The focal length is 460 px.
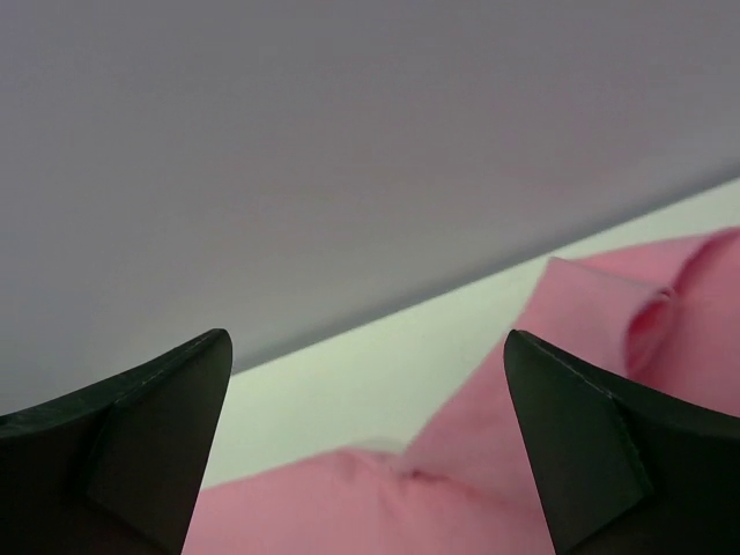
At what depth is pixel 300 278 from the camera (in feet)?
0.985

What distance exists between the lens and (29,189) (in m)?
0.246

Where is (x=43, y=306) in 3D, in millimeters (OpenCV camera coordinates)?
(-248, 24, 345)

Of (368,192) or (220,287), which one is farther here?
(220,287)

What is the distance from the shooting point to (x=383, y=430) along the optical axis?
0.842 feet

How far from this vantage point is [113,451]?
8.4 cm

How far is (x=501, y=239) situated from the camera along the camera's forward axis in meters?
0.260

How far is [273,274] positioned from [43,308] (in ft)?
0.642

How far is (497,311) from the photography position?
9.89 inches

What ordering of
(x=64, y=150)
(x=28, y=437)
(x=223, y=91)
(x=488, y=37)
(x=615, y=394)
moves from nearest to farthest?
(x=28, y=437)
(x=615, y=394)
(x=488, y=37)
(x=223, y=91)
(x=64, y=150)

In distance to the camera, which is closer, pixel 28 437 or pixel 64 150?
pixel 28 437

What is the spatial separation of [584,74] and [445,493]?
0.621 feet

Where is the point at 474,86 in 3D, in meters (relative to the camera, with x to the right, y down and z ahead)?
(0.045, -0.079, 0.189)

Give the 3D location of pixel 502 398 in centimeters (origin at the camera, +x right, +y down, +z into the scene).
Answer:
(6.4, 5.8, 21.4)

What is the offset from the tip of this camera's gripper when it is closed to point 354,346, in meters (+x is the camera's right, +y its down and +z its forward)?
(-0.006, 0.029, 0.160)

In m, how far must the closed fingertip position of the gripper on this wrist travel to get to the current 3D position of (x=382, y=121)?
0.104

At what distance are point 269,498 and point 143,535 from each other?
20.6 centimetres

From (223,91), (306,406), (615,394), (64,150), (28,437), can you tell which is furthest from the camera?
(306,406)

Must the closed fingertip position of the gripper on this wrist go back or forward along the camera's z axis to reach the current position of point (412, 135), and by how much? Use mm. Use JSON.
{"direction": "forward", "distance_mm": 60}

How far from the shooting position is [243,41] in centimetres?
17.8

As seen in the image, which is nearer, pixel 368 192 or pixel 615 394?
pixel 615 394

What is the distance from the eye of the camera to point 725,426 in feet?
0.220

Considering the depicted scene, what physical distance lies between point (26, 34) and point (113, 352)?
11.45 inches

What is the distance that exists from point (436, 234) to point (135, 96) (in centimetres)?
16.4

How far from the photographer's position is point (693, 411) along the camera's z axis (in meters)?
0.078

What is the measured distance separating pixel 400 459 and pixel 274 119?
178 millimetres

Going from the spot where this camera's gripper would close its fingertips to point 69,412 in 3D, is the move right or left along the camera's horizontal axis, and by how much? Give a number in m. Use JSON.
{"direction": "left", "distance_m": 0.051}
